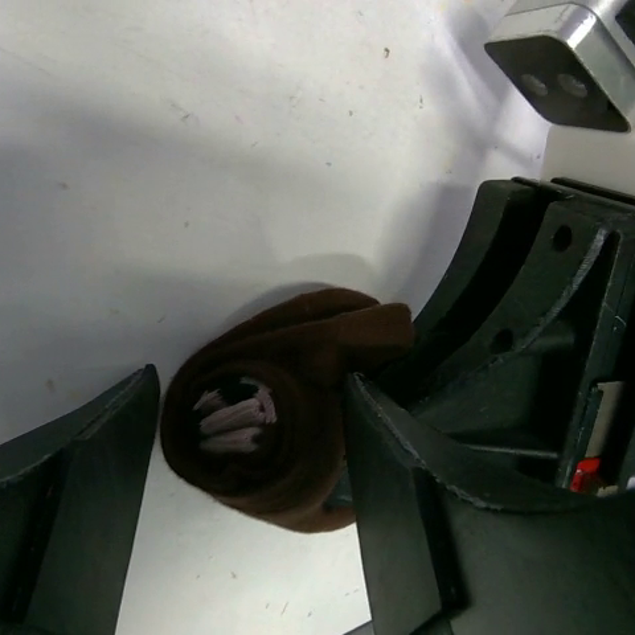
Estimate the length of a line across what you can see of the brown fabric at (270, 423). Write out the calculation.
Actual size ≈ 7.3 cm
Edge pixels: (241, 511), (314, 293)
Size in the image = √((314 - 241)² + (511 - 293)²) = 230 px
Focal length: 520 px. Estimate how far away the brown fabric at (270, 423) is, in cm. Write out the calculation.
Distance from the camera = focal length · actual size / size in the image = 520 · 7.3 / 230 = 16.5 cm
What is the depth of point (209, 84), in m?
0.132
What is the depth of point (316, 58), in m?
0.150
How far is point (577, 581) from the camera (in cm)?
4.0
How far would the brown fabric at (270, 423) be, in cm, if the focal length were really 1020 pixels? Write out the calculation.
Distance from the camera = focal length · actual size / size in the image = 1020 · 7.3 / 230 = 32.4 cm
